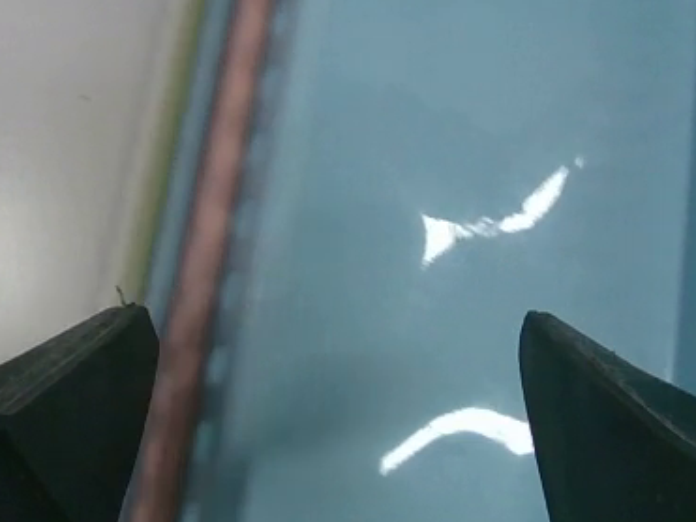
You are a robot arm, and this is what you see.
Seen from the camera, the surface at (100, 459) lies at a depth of twelve centimetres.
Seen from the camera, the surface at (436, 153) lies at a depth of twenty-nine centimetres.
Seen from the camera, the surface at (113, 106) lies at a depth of thirty-two centimetres.
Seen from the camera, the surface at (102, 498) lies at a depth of twelve centimetres.
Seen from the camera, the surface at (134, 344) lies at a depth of fourteen centimetres.
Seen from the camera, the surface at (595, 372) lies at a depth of ten centimetres.
